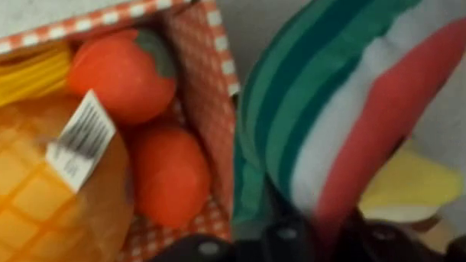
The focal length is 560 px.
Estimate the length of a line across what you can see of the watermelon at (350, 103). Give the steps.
Actual size ≈ 4.3 cm
Edges: (269, 45), (402, 140)
Apparent size = sqrt((402 - 269)^2 + (140 - 45)^2) = 163 px
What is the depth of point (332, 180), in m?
0.13
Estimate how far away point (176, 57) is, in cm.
29.6
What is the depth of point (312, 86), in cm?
13.3
